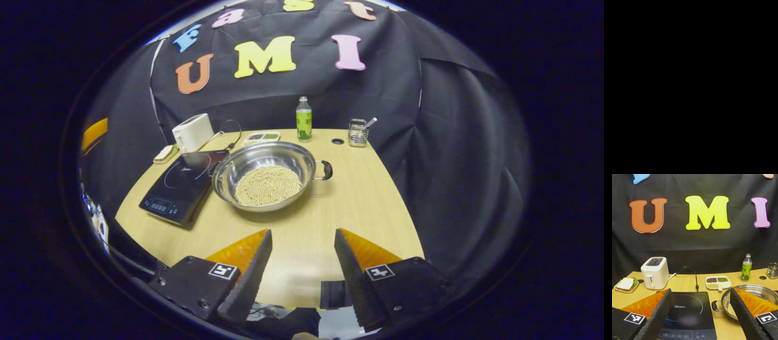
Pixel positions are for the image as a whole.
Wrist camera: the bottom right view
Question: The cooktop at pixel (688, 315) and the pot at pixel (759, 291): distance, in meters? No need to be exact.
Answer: Approximately 0.36 m.

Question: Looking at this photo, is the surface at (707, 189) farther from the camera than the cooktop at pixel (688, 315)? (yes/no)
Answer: yes

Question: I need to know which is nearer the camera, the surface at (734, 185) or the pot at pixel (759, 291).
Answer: The closer one is the pot at pixel (759, 291).

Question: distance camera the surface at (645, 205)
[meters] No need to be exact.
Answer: 0.75 m, roughly.

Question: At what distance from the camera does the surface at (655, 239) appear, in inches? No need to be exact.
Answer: 33 in, roughly.

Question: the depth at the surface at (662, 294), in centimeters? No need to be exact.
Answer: Its depth is about 14 cm.

